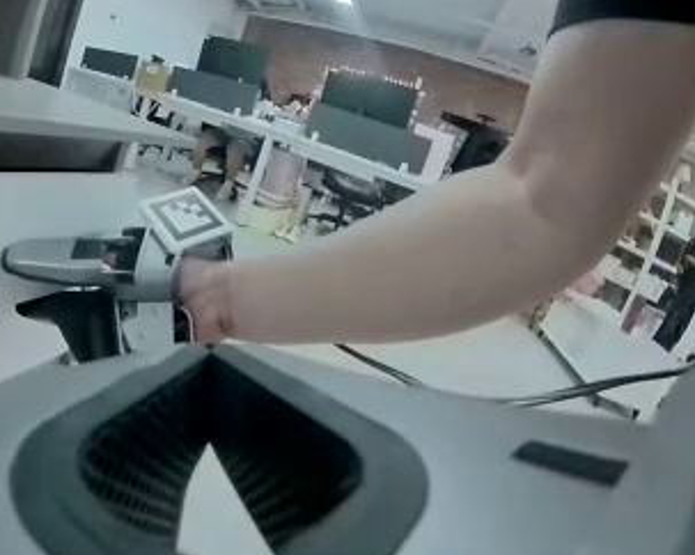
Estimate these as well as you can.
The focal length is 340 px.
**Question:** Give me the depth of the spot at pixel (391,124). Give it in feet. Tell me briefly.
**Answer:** The depth is 7 feet.

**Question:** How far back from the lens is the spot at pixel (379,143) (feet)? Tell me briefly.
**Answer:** It's roughly 7 feet from the lens.

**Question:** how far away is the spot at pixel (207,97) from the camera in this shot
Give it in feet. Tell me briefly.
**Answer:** 7 feet or so.

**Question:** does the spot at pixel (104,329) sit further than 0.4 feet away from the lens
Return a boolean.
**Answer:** True

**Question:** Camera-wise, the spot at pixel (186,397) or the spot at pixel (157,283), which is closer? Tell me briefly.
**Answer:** The spot at pixel (186,397) is closer.

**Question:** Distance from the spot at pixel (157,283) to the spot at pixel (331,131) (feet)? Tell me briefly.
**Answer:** It comes to 7 feet.

